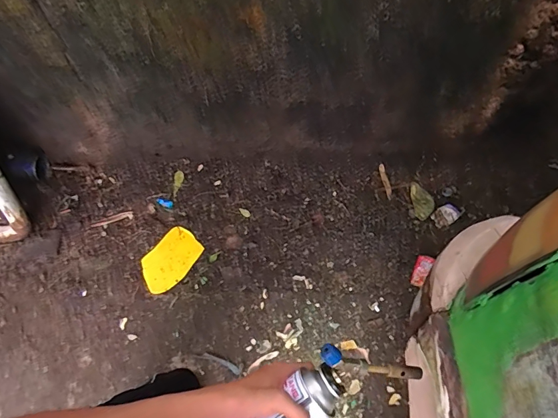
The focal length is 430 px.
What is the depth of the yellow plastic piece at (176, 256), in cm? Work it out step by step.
Edge pixels: (194, 236), (146, 285)
Actual size ≈ 23.6 cm
Apparent size = sqrt((194 - 146)^2 + (285 - 236)^2) = 69 px
Depth = focal length * actual size / apparent size = 430 * 23.6 / 69 = 147.1 cm
